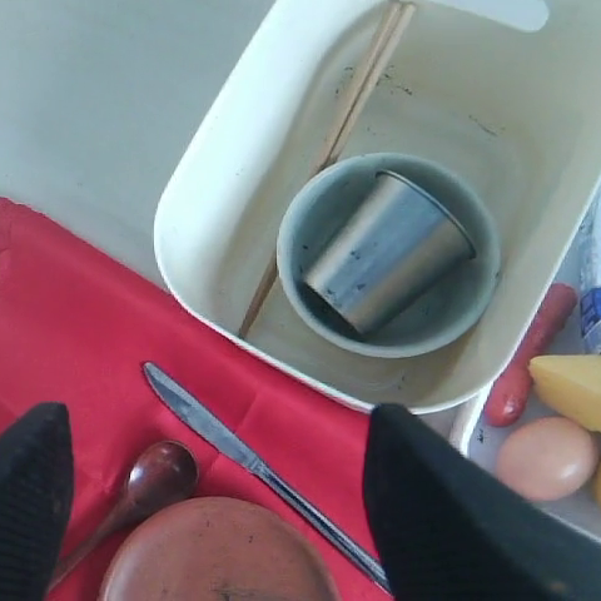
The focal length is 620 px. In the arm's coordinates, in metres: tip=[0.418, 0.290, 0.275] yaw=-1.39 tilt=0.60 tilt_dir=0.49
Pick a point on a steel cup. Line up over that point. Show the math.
Steel cup: pixel (383, 251)
Going straight down, the gripper lands at: (299, 424)
Offset right in the picture ≈ 0.050 m
Offset up in the picture ≈ 0.098 m
Picture right, in the arm's axes = (cos(yaw), sin(yaw)) = (cos(-1.39), sin(-1.39)) = (0.180, -0.984)
Picture up, in the arm's axes = (-sin(yaw), cos(yaw)) = (0.984, 0.180)
Move = offset right * picture right + offset up * picture up = 0.050 * (0.180, -0.984) + 0.098 * (0.984, 0.180) = (0.105, -0.032) m
Target = tip + move = (0.418, 0.290) + (0.105, -0.032) = (0.523, 0.258) m
Length of the move = sqrt(0.105^2 + (-0.032)^2) = 0.110 m
Lined up to begin with (within 0.02 m)? 0.110 >= 0.02, so no
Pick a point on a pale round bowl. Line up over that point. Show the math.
Pale round bowl: pixel (296, 256)
Going straight down, the gripper lands at: (299, 424)
Offset right in the picture ≈ 0.000 m
Offset up in the picture ≈ 0.105 m
Picture right, in the arm's axes = (cos(yaw), sin(yaw)) = (cos(-1.39), sin(-1.39)) = (0.180, -0.984)
Picture up, in the arm's axes = (-sin(yaw), cos(yaw)) = (0.984, 0.180)
Move = offset right * picture right + offset up * picture up = 0.000 * (0.180, -0.984) + 0.105 * (0.984, 0.180) = (0.103, 0.019) m
Target = tip + move = (0.418, 0.290) + (0.103, 0.019) = (0.521, 0.309) m
Length of the move = sqrt(0.103^2 + 0.019^2) = 0.105 m
Lined up to begin with (within 0.02 m)? 0.105 >= 0.02, so no
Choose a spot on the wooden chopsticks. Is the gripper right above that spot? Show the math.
Wooden chopsticks: pixel (343, 115)
Going straight down, the gripper lands at: (299, 424)
Offset right in the picture ≈ 0.033 m
Offset up in the picture ≈ 0.220 m
Picture right, in the arm's axes = (cos(yaw), sin(yaw)) = (cos(-1.39), sin(-1.39)) = (0.180, -0.984)
Picture up, in the arm's axes = (-sin(yaw), cos(yaw)) = (0.984, 0.180)
Move = offset right * picture right + offset up * picture up = 0.033 * (0.180, -0.984) + 0.220 * (0.984, 0.180) = (0.222, 0.007) m
Target = tip + move = (0.418, 0.290) + (0.222, 0.007) = (0.640, 0.297) m
Length of the move = sqrt(0.222^2 + 0.007^2) = 0.222 m
Lined up (within 0.02 m)? 0.222 >= 0.02, so no
